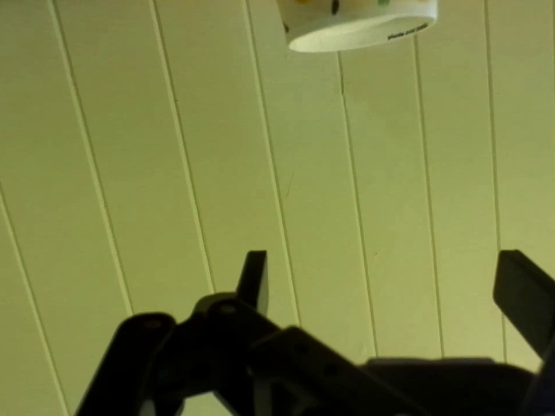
Question: What's the distance between the point at 341,62 and the point at 273,256?
1) 39.3 cm 2) 20.4 cm
Answer: 2) 20.4 cm

Question: From where this photo was taken, how far away is the point at 7,191?
1) 63.2 cm 2) 98.7 cm 3) 40.5 cm 4) 25.9 cm
Answer: 3) 40.5 cm

Question: How far from the camera would you say the point at 222,188 is?
1) 19.6 cm 2) 42.0 cm 3) 9.2 cm 4) 90.0 cm
Answer: 2) 42.0 cm

Question: Looking at this photo, what's the depth of the point at 233,48?
1) 40.2 cm 2) 10.0 cm 3) 20.1 cm 4) 80.3 cm
Answer: 1) 40.2 cm

Question: Does the point at 266,173 fall at a range of less than 30 cm from the camera?
1) No 2) Yes
Answer: 1) No

Question: Give the depth of the point at 336,103 relative to the camera.
1) 27.5 cm 2) 41.5 cm
Answer: 2) 41.5 cm

Question: I want to know how far the point at 336,103 is from the point at 7,191.
1) 31.7 cm 2) 58.7 cm
Answer: 1) 31.7 cm

Question: How far into the scene is the point at 341,62, counting from the camera?
1) 40.9 cm 2) 22.5 cm 3) 74.3 cm
Answer: 1) 40.9 cm

